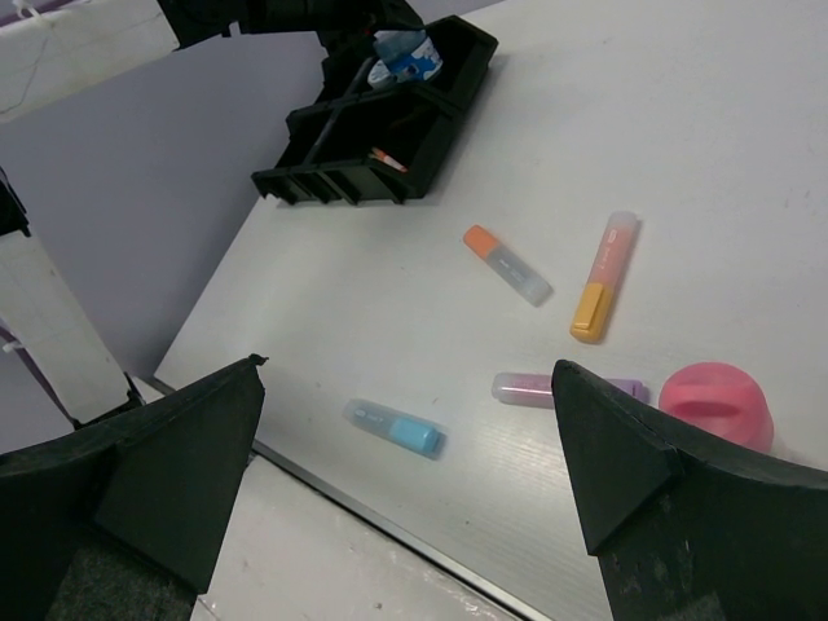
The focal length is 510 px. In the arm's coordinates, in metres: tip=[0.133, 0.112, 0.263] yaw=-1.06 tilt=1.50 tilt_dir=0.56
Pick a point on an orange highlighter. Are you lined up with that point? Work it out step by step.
Orange highlighter: pixel (619, 236)
Where the gripper would land if lowered straight down: (648, 527)
Offset right in the picture ≈ 0.031 m, after correcting for the viewing angle (in raw pixels, the point is left of the landing spot)
Offset up in the picture ≈ 0.219 m
Picture right, in the arm's axes = (cos(yaw), sin(yaw)) = (cos(-1.06), sin(-1.06)) = (0.489, -0.872)
Picture up, in the arm's axes = (-sin(yaw), cos(yaw)) = (0.872, 0.489)
Move = offset right × picture right + offset up × picture up = 0.031 × (0.489, -0.872) + 0.219 × (0.872, 0.489) = (0.206, 0.080) m
Target = tip + move = (0.133, 0.112) + (0.206, 0.080) = (0.339, 0.192) m
Distance to move = √(0.206² + 0.080²) = 0.221 m
Lined up (within 0.02 m)? 0.221 ≥ 0.02, so no
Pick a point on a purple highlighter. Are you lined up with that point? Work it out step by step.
Purple highlighter: pixel (515, 388)
Where the gripper would land if lowered straight down: (648, 527)
Offset right in the picture ≈ -0.075 m
Offset up in the picture ≈ 0.111 m
Picture right, in the arm's axes = (cos(yaw), sin(yaw)) = (cos(-1.06), sin(-1.06)) = (0.489, -0.872)
Picture up, in the arm's axes = (-sin(yaw), cos(yaw)) = (0.872, 0.489)
Move = offset right × picture right + offset up × picture up = -0.075 × (0.489, -0.872) + 0.111 × (0.872, 0.489) = (0.060, 0.120) m
Target = tip + move = (0.133, 0.112) + (0.060, 0.120) = (0.193, 0.232) m
Distance to move = √(0.060² + 0.120²) = 0.134 m
Lined up (within 0.02 m)? 0.134 ≥ 0.02, so no
